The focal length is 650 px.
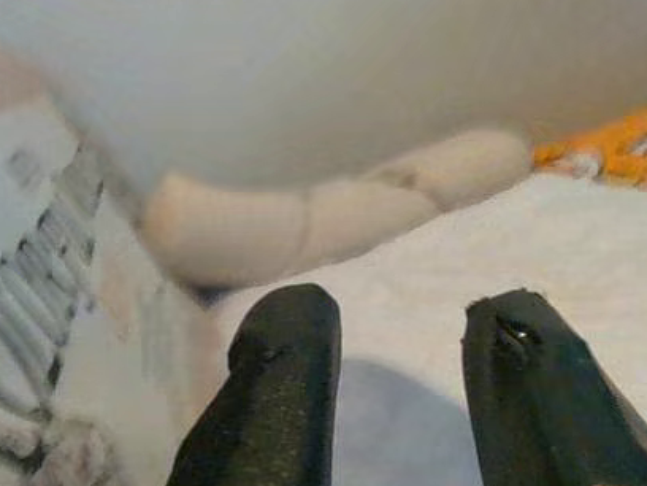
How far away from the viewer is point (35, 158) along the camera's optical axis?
0.552 meters

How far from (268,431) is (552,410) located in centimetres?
3.0

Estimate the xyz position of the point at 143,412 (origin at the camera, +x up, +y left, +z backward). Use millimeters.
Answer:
(-105, 112, -403)

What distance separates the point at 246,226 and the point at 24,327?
682 millimetres

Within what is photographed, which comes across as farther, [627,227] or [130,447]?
[627,227]

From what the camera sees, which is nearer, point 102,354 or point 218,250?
point 102,354

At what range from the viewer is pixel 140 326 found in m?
0.536

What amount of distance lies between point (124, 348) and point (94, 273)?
81 millimetres

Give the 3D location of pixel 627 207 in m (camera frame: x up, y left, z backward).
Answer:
(0.052, -0.445, -0.940)

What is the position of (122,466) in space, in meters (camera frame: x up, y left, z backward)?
(-0.109, 0.098, -0.315)

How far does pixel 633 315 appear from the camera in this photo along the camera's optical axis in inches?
26.98

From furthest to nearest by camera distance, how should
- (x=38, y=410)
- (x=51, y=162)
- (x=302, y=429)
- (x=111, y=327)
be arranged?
1. (x=51, y=162)
2. (x=111, y=327)
3. (x=38, y=410)
4. (x=302, y=429)

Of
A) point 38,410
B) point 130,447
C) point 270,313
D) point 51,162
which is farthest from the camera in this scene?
point 51,162

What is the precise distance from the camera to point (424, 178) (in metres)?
1.138

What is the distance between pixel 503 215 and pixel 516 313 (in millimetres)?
988

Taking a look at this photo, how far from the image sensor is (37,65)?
3.123 ft

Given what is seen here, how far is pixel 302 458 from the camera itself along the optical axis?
6.4 cm

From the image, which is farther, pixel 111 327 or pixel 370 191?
pixel 370 191

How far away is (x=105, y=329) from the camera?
439mm

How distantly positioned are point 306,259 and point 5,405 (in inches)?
30.79

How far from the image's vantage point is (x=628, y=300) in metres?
0.711

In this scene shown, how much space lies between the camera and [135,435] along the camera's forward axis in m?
0.361

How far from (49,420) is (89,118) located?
0.805m
